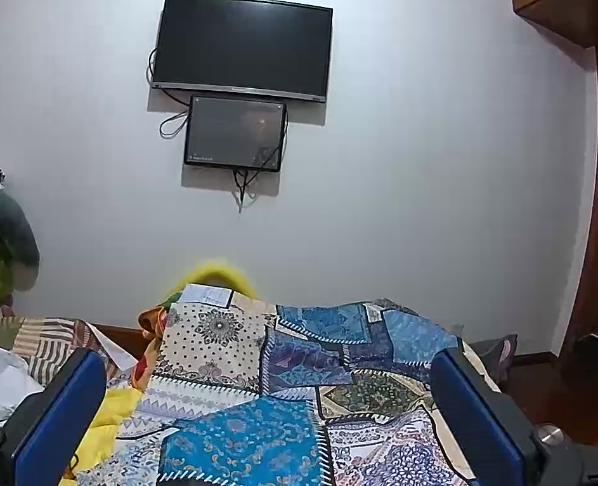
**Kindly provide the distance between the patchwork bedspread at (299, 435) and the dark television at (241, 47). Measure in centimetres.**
144.4 cm

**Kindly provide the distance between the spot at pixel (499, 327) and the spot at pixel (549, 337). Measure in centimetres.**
49.6 cm

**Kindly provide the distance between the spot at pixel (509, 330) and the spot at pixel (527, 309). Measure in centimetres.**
16.5 cm

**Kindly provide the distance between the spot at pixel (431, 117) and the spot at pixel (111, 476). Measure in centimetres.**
179.2 cm

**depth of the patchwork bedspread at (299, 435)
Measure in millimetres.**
521 mm

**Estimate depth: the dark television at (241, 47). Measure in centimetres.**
144.9 cm

